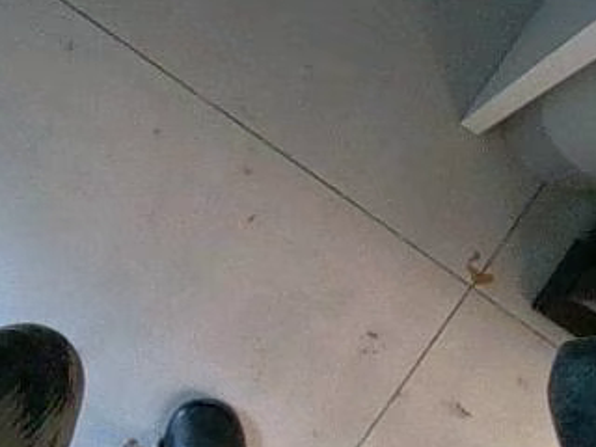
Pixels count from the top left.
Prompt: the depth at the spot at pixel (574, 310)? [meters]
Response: 0.643 m.

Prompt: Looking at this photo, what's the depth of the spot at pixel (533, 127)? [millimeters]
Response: 624 mm.

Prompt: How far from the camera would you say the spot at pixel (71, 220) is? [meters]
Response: 0.630 m.

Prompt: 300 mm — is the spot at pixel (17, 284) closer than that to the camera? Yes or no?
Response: No.

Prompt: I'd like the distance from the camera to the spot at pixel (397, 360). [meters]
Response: 0.646 m.

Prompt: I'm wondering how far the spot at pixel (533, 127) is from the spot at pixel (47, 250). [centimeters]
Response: 41.3 cm.

